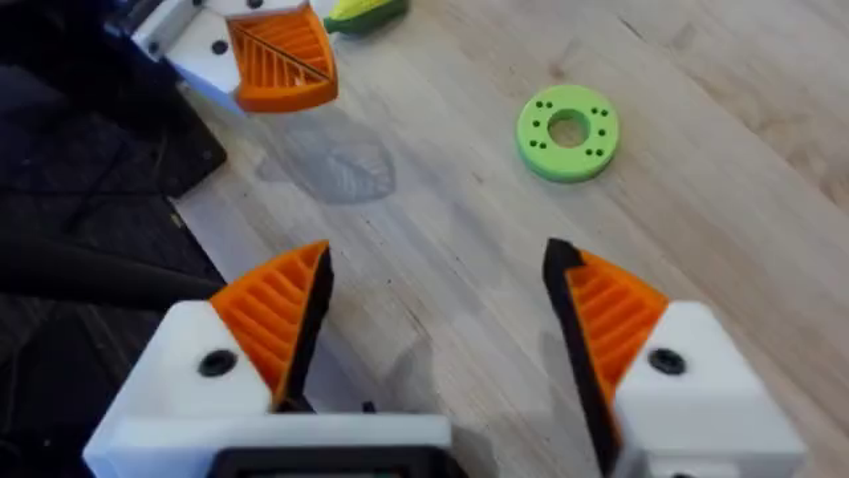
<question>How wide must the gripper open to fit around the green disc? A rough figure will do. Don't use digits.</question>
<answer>Nine centimetres</answer>
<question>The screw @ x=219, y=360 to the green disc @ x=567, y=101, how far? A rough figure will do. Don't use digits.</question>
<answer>Thirty-seven centimetres</answer>
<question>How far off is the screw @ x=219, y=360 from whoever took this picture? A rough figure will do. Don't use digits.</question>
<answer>Seventeen centimetres</answer>
